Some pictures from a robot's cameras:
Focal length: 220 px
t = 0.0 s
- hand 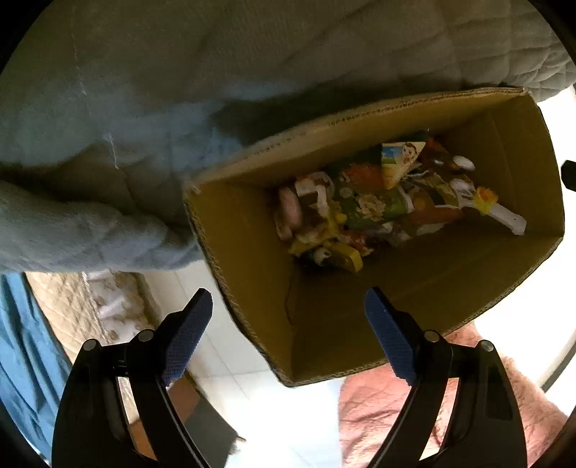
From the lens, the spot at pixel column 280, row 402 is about 23 inches away.
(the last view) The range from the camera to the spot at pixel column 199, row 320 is 4 inches.
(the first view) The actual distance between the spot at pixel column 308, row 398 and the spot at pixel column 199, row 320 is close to 27 inches.
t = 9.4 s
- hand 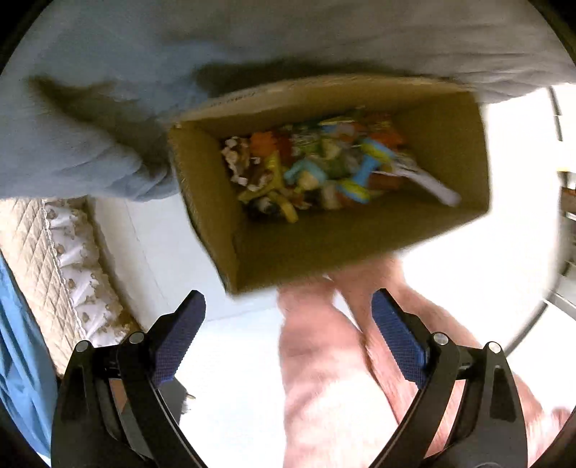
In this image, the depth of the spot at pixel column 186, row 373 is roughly 26 inches.
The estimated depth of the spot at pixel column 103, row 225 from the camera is 19 inches.
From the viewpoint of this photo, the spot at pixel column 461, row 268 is 27 inches away.
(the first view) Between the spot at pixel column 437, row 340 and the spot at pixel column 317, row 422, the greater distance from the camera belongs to the spot at pixel column 317, row 422.
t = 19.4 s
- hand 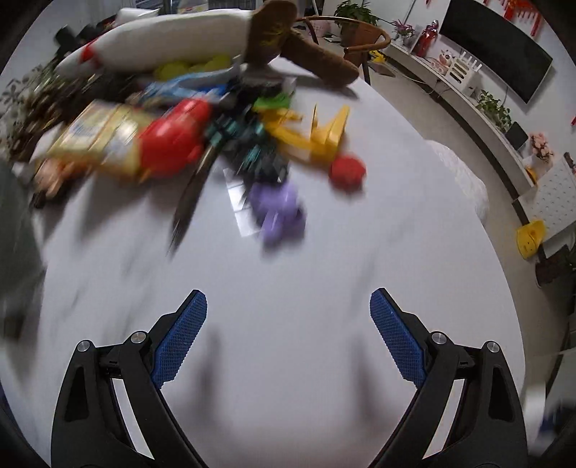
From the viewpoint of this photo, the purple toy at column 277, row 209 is 6 inches away.
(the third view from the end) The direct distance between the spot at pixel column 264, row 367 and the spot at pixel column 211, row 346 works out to 7 inches.
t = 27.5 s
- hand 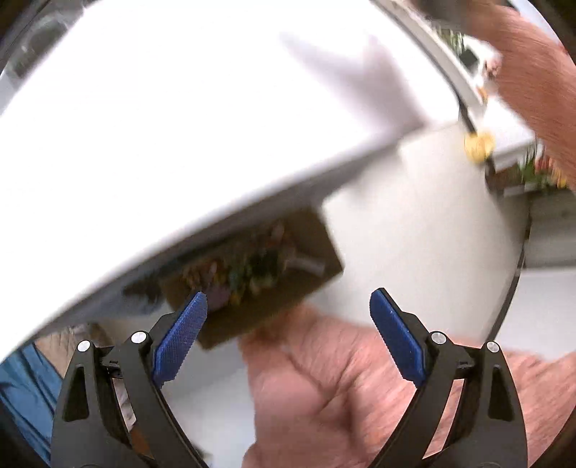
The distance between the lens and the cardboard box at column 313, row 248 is 24 inches.
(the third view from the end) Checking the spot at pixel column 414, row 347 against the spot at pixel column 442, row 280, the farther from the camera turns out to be the spot at pixel column 442, row 280.
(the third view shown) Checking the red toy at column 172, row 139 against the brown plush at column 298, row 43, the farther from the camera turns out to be the brown plush.
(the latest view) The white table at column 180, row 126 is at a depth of 4 inches.
